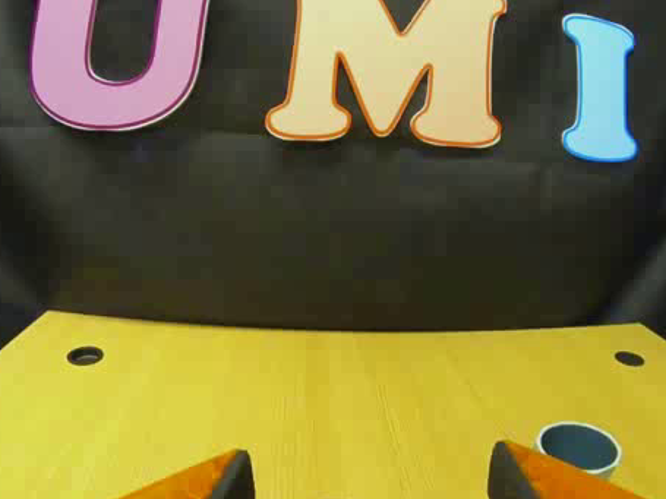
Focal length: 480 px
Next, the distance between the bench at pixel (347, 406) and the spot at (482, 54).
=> 557 millimeters or so.
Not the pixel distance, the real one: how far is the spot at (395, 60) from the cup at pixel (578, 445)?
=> Roughly 559 millimeters in a straight line.
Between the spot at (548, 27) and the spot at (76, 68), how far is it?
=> That's roughly 680 millimeters.
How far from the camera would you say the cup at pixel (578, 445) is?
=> Its depth is about 320 millimeters.
